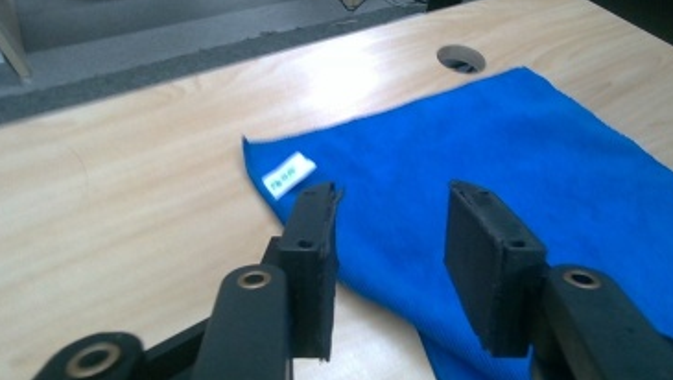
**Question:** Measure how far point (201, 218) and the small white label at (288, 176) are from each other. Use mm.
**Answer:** Measured point to point, point (201, 218) and the small white label at (288, 176) are 62 millimeters apart.

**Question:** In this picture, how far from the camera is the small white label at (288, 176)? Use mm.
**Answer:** The distance between the lens and the small white label at (288, 176) is 273 millimeters.

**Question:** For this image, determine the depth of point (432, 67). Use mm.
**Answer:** The distance from the camera to point (432, 67) is 377 millimeters.

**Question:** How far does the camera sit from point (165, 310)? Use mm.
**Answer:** Point (165, 310) appears at a camera distance of 219 millimeters.

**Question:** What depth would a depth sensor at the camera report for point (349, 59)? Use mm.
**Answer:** Judging by eye, point (349, 59) is 377 millimeters from the camera.

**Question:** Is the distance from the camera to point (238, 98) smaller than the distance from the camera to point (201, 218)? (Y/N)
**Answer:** N

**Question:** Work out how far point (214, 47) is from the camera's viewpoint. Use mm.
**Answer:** The z-distance from the camera to point (214, 47) is 1365 millimeters.

